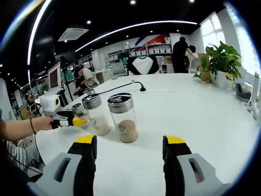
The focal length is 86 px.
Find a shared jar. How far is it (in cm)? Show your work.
Pixel: (122, 118)
Opposite edges: (112, 119), (135, 116)
Size in the image = √((135 − 112)² + (119 − 116)²) = 23 px
Physical size ≈ 4.8 cm
Depth = focal length × physical size ÷ size in the image = 86 × 4.8 ÷ 23 = 17.9 cm
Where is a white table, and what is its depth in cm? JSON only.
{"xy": [195, 114], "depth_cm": 24.0}
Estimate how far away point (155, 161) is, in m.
0.14
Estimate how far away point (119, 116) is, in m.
0.17
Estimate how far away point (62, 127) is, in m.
0.29
